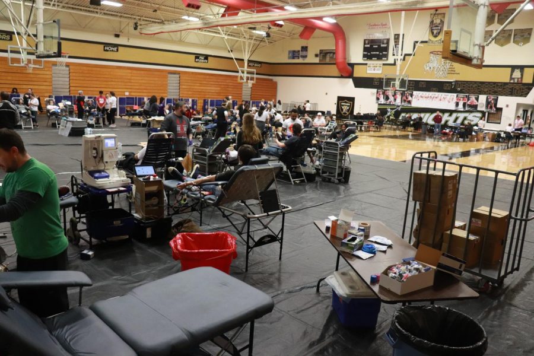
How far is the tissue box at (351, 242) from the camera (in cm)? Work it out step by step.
Edges: (340, 243), (363, 243)
Actual span ≈ 17.5 cm
Span in the image = 363 - 340 = 23 px
Focal length ≈ 420 px
Distance = focal length · actual span / span in the image = 420 · 17.5 / 23 = 319.6 cm
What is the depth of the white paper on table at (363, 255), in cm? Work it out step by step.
Edges: (352, 253), (374, 255)
Actual span ≈ 16.6 cm
Span in the image = √((374 - 352)² + (255 - 253)²) = 22 px
Distance = focal length · actual span / span in the image = 420 · 16.6 / 22 = 316.9 cm
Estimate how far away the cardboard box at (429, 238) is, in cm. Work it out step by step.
Edges: (413, 230), (448, 230)
Actual span ≈ 32.9 cm
Span in the image = 448 - 413 = 35 px
Distance = focal length · actual span / span in the image = 420 · 32.9 / 35 = 394.8 cm
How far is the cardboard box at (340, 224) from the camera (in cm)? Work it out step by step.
Edges: (344, 209), (337, 238)
Actual span ≈ 24.6 cm
Span in the image = √((344 - 337)² + (238 - 209)²) = 30 px
Distance = focal length · actual span / span in the image = 420 · 24.6 / 30 = 344.4 cm
